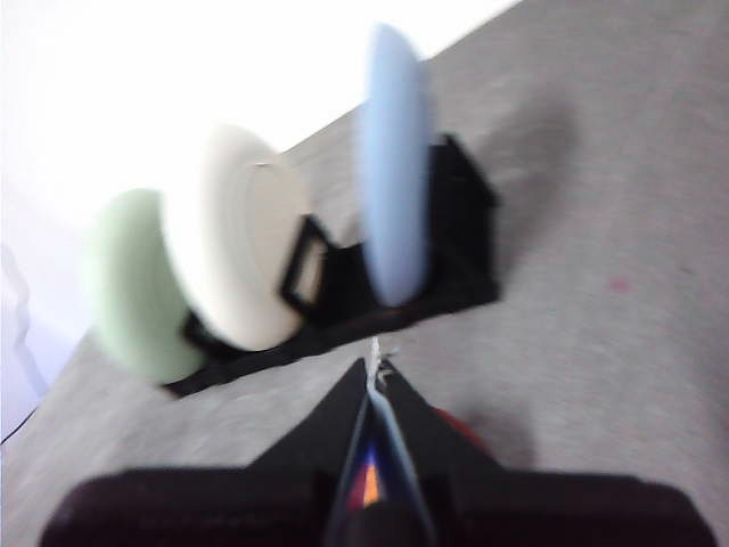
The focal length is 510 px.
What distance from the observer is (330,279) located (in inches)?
20.02

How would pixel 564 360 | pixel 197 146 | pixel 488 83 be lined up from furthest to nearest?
pixel 488 83
pixel 197 146
pixel 564 360

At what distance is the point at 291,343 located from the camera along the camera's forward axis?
1.515ft

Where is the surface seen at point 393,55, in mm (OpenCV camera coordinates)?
(12, -129, 308)

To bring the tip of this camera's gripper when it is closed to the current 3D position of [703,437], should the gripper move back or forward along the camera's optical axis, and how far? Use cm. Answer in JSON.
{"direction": "forward", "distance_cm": 10.6}

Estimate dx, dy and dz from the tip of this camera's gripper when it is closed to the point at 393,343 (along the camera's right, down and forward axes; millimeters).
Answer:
(16, 32, 282)

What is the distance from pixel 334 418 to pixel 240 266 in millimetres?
310

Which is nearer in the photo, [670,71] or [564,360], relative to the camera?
[564,360]

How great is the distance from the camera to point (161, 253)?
1.609 ft

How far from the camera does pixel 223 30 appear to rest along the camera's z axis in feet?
2.552

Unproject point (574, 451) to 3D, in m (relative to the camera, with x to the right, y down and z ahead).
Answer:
(0.106, 0.095, 0.273)

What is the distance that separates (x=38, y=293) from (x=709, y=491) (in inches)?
51.63

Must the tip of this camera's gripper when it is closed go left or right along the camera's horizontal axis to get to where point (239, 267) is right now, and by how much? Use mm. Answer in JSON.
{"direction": "left", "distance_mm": 101}

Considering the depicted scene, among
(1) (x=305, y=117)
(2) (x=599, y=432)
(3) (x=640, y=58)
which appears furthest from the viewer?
(1) (x=305, y=117)

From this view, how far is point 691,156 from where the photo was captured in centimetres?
34.6

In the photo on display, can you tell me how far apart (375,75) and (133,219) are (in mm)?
289

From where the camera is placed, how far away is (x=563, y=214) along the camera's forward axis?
38.7 cm

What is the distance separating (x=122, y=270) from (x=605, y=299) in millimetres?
384

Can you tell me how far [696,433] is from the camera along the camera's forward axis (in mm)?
243

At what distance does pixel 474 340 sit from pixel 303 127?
631 mm

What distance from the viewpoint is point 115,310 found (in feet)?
1.457

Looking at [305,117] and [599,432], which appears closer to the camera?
[599,432]

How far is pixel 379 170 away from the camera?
0.944ft

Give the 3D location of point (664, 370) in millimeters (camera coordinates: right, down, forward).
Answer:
(152, 52, 270)

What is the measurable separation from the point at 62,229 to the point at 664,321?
115.8cm

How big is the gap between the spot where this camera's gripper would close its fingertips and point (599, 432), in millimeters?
190
